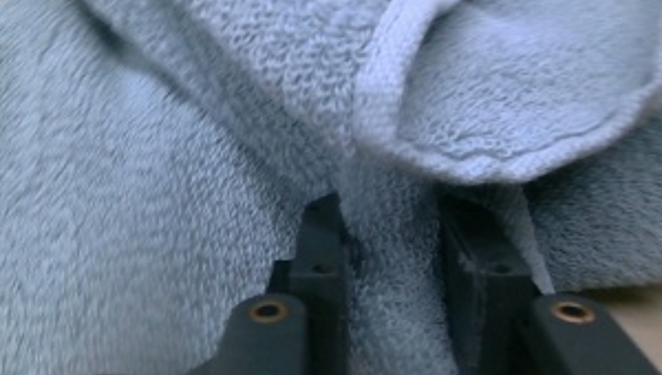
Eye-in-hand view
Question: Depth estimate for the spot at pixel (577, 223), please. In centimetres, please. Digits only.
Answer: 10.3

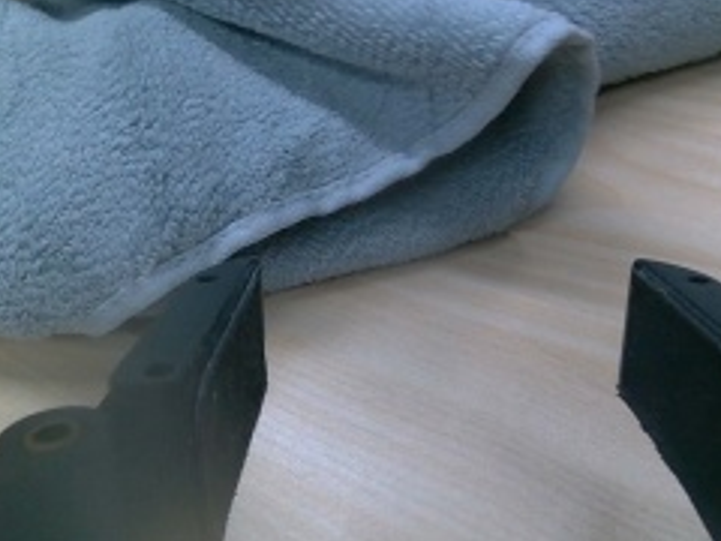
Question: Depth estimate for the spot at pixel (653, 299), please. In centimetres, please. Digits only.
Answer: 8.8

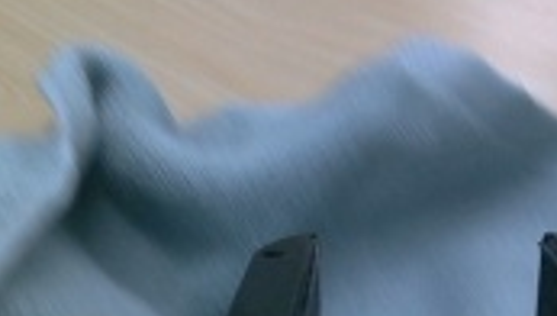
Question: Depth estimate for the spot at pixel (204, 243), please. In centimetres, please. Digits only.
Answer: 23.1

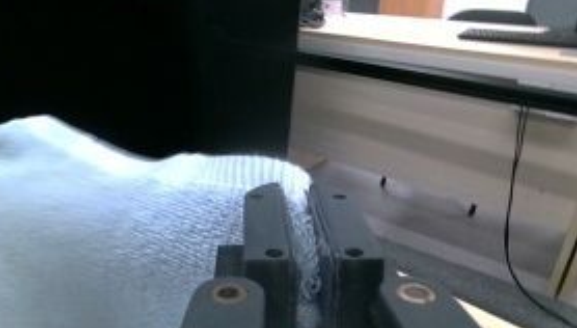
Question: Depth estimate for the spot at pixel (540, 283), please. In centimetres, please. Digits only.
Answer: 155.5

